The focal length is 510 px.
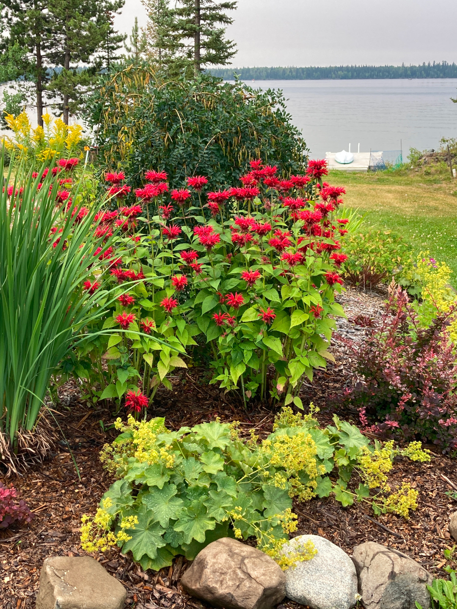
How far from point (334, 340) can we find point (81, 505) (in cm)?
262

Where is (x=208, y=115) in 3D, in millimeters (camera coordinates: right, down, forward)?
(-148, -1391, 3756)

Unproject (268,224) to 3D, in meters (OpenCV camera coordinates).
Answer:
(0.21, -0.43, 2.73)

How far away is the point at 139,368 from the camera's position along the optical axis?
9.78ft

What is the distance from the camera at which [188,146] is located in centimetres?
359

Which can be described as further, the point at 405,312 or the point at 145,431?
the point at 405,312

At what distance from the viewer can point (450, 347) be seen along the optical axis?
10.2ft

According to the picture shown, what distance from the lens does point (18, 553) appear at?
2061 mm

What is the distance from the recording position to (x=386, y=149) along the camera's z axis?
160 ft

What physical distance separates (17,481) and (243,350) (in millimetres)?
1313

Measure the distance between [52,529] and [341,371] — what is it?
7.61ft

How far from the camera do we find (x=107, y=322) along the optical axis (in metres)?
2.73

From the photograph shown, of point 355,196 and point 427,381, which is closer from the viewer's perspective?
point 427,381

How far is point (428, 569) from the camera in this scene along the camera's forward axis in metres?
2.23

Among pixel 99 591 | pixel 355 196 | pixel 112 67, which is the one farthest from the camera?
pixel 355 196

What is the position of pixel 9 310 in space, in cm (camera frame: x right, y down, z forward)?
(-97, 3, 225)

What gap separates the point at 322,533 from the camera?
7.73ft

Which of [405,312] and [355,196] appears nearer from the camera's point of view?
[405,312]

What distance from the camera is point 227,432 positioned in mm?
2330

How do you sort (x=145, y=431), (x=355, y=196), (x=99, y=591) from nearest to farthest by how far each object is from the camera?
(x=99, y=591) < (x=145, y=431) < (x=355, y=196)

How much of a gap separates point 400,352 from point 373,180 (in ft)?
56.5

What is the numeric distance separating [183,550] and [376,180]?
740 inches

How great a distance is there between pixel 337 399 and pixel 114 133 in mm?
2783
